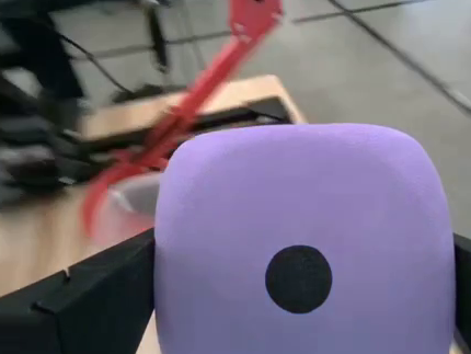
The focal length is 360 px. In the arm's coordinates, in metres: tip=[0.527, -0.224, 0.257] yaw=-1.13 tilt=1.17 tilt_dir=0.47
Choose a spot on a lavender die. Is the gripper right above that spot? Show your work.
Lavender die: pixel (297, 246)
Where the gripper would land: (300, 241)
Error right in the picture ≈ -0.002 m
Error up in the picture ≈ -0.013 m
Picture right, in the arm's axes = (cos(yaw), sin(yaw)) = (cos(-1.13), sin(-1.13)) = (0.427, -0.904)
Picture up, in the arm's axes = (-sin(yaw), cos(yaw)) = (0.904, 0.427)
Move = error right · picture right + error up · picture up = -0.002 · (0.427, -0.904) + (-0.013) · (0.904, 0.427) = (-0.013, -0.004) m
Goal = tip + move = (0.527, -0.224) + (-0.013, -0.004) = (0.514, -0.228) m
Distance to move = √((-0.013)² + (-0.004)²) = 0.014 m
Lined up (within 0.02 m)? 0.014 < 0.02, so yes
